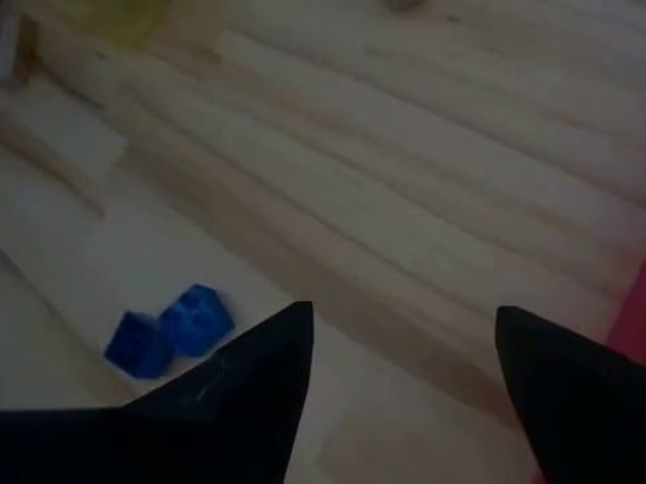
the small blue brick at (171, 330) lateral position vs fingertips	13 centimeters left
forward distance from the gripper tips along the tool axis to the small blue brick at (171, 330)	13 centimeters
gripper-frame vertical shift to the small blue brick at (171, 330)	9 centimeters down
